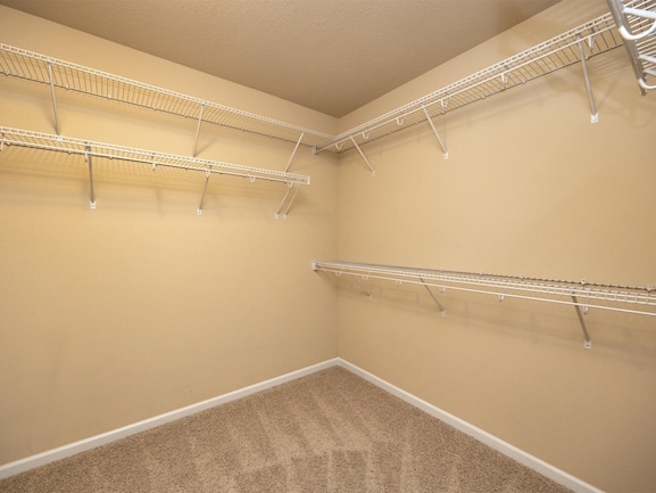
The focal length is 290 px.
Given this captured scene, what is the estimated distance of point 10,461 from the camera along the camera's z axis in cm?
137

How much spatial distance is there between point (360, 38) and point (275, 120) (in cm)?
80

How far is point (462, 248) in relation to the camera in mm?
1774

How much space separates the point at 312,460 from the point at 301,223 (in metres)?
1.57

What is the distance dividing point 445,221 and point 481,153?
0.43 m

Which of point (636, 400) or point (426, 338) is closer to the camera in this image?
point (636, 400)

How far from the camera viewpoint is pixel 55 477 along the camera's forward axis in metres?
1.37

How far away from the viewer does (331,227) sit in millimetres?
2601

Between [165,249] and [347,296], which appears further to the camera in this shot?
[347,296]

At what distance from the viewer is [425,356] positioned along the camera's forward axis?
1968 mm

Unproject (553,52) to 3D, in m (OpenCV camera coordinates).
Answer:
(0.97, -0.83, 1.31)

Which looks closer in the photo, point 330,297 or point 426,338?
point 426,338

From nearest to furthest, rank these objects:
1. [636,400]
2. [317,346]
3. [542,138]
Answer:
1. [636,400]
2. [542,138]
3. [317,346]

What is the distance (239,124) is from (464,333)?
1990 mm

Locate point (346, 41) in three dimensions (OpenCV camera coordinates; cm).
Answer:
(10, -113, 163)

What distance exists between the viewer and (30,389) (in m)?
1.41

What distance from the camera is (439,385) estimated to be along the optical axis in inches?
74.6

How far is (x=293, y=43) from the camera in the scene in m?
1.64

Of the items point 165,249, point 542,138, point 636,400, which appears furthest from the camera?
point 165,249

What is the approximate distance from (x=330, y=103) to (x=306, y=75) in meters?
0.42

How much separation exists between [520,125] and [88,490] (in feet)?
8.94

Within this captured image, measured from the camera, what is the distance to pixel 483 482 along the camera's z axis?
1410 mm

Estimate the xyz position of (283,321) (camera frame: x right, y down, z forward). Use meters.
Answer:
(-0.35, 0.59, 2.29)
